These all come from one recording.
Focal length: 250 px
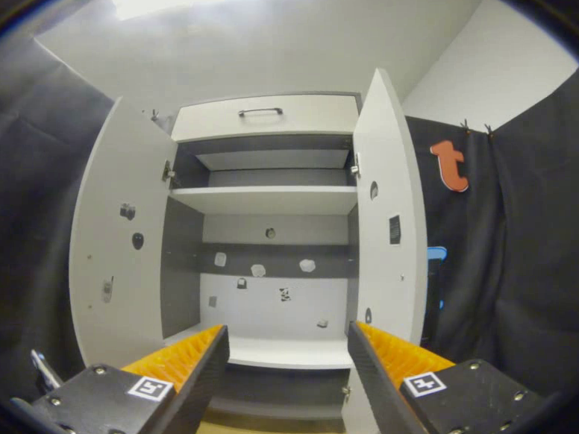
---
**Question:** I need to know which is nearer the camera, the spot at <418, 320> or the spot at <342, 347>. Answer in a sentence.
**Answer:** Between the spot at <418, 320> and the spot at <342, 347>, the one more in the foreground is the spot at <418, 320>.

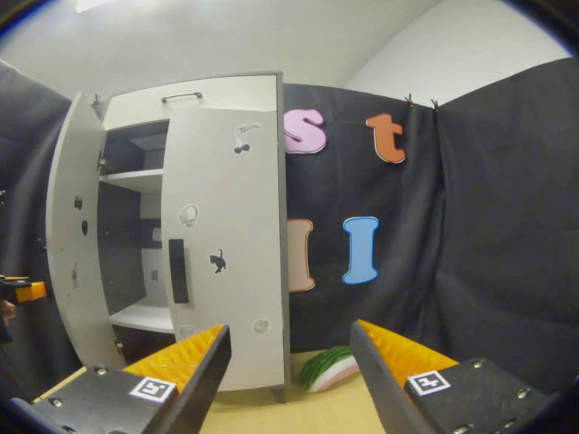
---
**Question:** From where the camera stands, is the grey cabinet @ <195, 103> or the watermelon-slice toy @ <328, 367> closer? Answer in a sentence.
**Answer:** Between the grey cabinet @ <195, 103> and the watermelon-slice toy @ <328, 367>, the one closer to the camera is the grey cabinet.

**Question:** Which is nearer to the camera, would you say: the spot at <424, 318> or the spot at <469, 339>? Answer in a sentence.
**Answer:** Between the spot at <469, 339> and the spot at <424, 318>, the nearer to the camera turns out to be the spot at <469, 339>.

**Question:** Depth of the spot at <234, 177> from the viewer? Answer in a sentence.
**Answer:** The spot at <234, 177> is at a depth of 510 millimeters.

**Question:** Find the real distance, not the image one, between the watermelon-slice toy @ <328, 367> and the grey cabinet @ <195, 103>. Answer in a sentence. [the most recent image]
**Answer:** The grey cabinet @ <195, 103> lies at a distance from the watermelon-slice toy @ <328, 367> of about 972 millimeters.

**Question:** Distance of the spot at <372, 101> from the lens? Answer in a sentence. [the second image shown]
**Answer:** From where the picture was taken, the spot at <372, 101> is about 1002 millimeters away.

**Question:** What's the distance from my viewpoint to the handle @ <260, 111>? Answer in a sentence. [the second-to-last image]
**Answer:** The handle @ <260, 111> has a depth from the camera of 579 millimeters.

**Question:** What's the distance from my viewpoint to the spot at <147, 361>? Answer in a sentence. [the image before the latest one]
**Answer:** The distance between the lens and the spot at <147, 361> is 82 millimeters.

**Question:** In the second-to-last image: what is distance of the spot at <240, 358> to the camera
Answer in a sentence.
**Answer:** The photo places the spot at <240, 358> at a depth of 511 millimeters.

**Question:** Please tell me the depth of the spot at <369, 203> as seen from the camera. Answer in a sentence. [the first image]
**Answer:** The photo places the spot at <369, 203> at a depth of 425 millimeters.

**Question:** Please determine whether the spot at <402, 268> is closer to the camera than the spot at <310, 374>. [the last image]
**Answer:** Nope.

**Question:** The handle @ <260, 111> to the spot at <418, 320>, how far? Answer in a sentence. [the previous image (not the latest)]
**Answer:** The Euclidean distance from the handle @ <260, 111> to the spot at <418, 320> measures 618 millimeters.

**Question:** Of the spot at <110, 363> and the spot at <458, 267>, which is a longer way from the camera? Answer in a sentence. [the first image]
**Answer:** Between the spot at <110, 363> and the spot at <458, 267>, the one lying at greater depth is the spot at <458, 267>.

